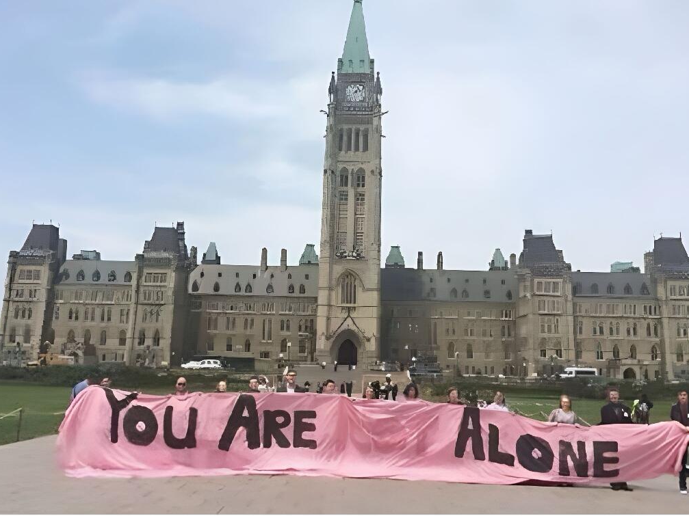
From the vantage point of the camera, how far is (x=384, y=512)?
1118cm

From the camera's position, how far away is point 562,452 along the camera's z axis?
14673 mm

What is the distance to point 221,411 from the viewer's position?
1543cm

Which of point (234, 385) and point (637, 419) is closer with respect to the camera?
point (637, 419)

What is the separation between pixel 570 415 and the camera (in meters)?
15.1

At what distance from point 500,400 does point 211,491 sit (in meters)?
8.36

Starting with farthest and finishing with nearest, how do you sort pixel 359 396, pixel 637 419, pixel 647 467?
pixel 359 396 > pixel 637 419 > pixel 647 467

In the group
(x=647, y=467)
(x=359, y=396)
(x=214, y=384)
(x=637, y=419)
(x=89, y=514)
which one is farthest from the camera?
(x=214, y=384)

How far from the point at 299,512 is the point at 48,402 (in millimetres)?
31440

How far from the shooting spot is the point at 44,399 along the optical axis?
4014 cm

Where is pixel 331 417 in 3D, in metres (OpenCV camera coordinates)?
(-0.30, 3.76, 15.40)

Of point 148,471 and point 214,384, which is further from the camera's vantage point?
point 214,384

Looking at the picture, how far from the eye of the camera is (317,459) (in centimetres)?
1514

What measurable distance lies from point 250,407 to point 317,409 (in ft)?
5.14

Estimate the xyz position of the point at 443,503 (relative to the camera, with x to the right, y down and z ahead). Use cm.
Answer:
(183, 456, 1218)

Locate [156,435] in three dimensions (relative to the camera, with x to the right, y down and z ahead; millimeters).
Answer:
(-4343, 4111, 15168)

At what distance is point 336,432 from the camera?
1533 centimetres

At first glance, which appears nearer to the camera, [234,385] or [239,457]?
[239,457]

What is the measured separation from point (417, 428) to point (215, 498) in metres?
5.20

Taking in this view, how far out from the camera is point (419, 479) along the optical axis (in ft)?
47.6

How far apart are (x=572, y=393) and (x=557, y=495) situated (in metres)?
43.2

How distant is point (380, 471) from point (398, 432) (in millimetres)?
982

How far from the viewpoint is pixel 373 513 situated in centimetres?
1109
